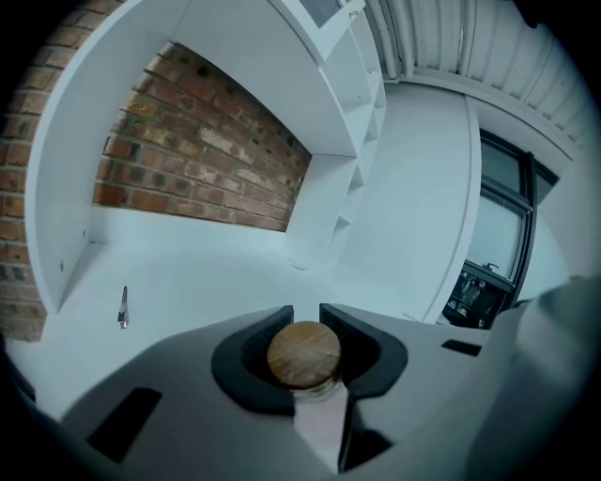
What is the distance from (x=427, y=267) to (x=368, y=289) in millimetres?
456

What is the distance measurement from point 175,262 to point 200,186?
26.1 cm

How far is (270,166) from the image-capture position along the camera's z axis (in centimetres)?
56.9

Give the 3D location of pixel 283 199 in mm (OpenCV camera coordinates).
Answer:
(-97, -199, 706)

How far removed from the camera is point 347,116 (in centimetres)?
53.1

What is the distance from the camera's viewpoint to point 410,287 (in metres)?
0.674

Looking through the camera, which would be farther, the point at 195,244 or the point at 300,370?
the point at 195,244

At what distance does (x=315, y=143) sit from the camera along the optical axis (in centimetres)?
53.9

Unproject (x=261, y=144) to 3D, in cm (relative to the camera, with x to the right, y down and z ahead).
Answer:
(-15.9, -37.1, 48.6)

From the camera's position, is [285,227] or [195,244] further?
[285,227]

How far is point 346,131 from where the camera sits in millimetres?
392

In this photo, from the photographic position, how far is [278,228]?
760 millimetres

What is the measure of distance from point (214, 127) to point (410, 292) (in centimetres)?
116.5

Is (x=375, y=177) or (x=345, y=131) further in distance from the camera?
(x=375, y=177)

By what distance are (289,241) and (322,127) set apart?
49.2 centimetres

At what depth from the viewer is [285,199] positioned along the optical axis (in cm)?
72.3

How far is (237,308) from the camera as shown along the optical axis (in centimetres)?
21.2
